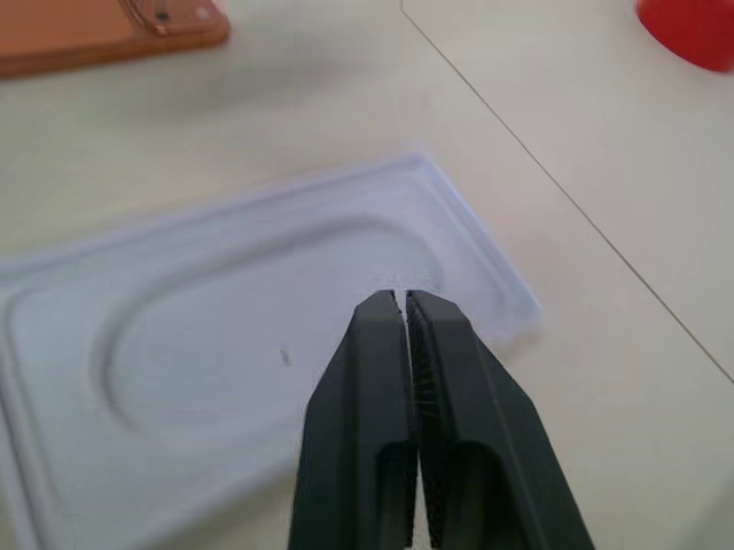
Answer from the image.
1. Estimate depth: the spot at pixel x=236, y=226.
16.4 cm.
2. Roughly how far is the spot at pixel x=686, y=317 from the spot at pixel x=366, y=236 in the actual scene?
16.8 cm.
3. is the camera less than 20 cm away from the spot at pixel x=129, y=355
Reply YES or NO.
YES.
